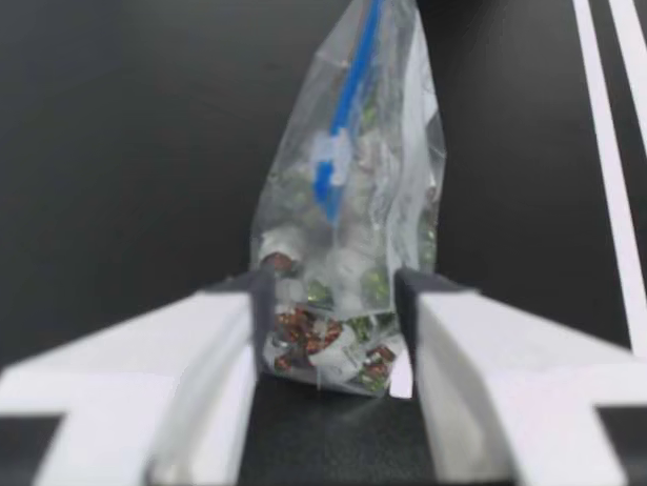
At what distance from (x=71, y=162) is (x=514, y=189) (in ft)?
0.783

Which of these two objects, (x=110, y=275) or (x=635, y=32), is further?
(x=635, y=32)

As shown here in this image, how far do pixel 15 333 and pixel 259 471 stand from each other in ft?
0.407

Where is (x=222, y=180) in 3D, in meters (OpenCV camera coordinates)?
(-0.053, -0.033, 0.357)

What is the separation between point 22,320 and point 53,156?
10.4cm

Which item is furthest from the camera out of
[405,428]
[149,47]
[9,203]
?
[149,47]

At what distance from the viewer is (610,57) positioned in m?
0.446

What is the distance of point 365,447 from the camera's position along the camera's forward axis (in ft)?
0.872

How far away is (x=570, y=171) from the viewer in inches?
14.70

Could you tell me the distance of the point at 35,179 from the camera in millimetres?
352

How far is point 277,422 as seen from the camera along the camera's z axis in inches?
10.67

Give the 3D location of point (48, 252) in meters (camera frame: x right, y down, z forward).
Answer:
(-0.130, 0.005, 0.322)

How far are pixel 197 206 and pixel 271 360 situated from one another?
0.340 ft

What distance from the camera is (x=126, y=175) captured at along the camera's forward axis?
357 mm

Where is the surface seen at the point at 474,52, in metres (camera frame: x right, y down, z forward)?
(0.100, -0.127, 0.442)

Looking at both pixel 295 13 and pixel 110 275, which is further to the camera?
pixel 295 13

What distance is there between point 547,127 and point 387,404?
210 millimetres

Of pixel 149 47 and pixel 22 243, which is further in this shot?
pixel 149 47

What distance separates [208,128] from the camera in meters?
0.383

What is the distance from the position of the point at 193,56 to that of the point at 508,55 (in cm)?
20.6

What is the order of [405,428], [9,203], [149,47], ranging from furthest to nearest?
1. [149,47]
2. [9,203]
3. [405,428]

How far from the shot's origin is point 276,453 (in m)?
0.263

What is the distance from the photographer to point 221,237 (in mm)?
333
